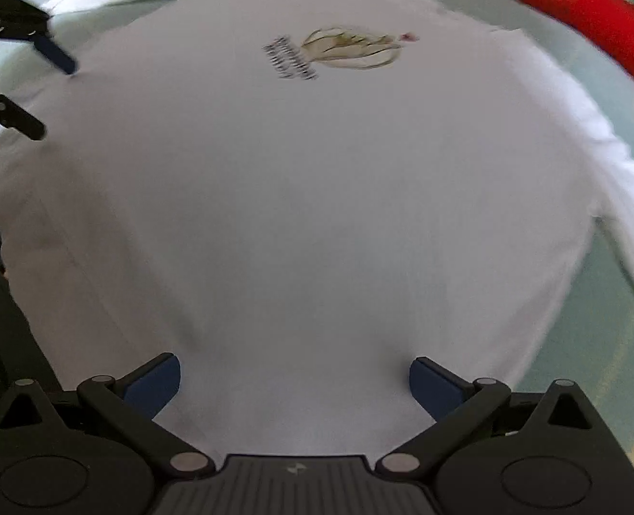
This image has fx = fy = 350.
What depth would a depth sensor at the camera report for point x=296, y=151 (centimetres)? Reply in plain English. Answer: It's roughly 20.1 cm from the lens.
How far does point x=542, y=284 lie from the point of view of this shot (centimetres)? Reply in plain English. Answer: 17.0 cm.
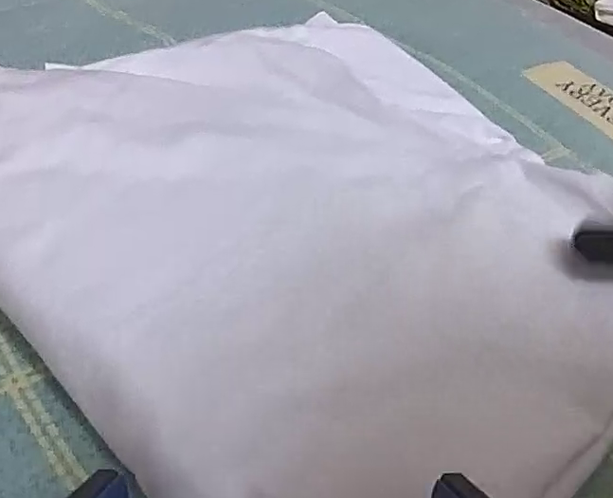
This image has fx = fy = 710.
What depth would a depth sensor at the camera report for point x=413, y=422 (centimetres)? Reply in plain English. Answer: It's roughly 19.3 cm from the lens.
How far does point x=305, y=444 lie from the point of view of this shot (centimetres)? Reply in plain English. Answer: 18.1 cm.
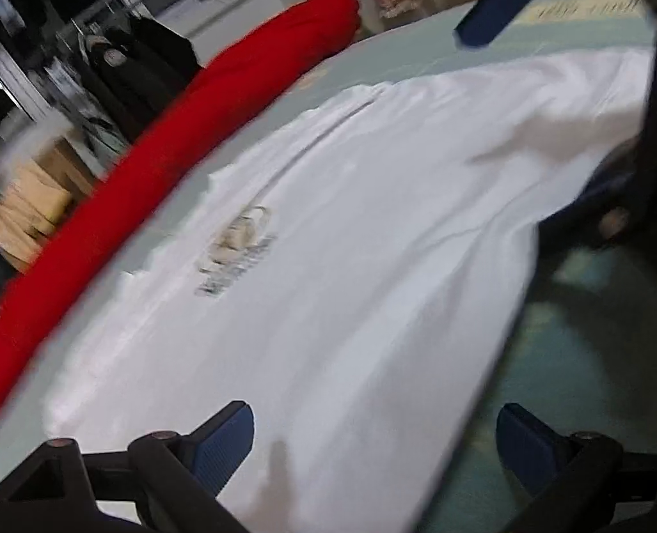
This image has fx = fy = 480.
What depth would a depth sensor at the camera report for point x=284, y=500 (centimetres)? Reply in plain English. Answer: It's roughly 15.7 cm from the lens.
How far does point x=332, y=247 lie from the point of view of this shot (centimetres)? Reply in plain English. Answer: 26.7 cm.
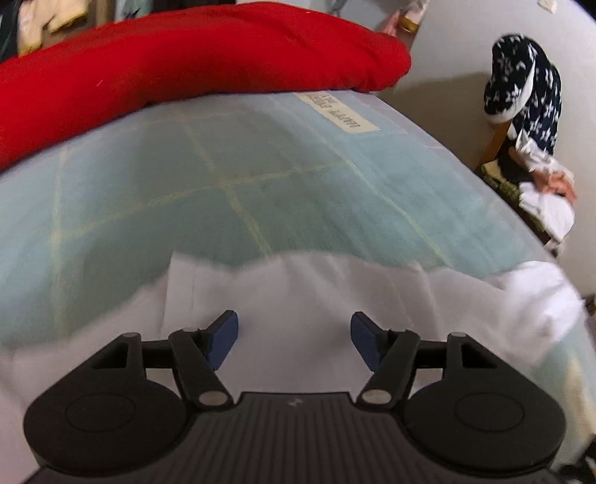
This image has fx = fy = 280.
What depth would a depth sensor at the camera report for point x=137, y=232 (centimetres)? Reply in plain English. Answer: It's roughly 18.5 cm from the lens.
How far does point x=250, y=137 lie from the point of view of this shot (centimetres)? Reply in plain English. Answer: 29.3 cm.
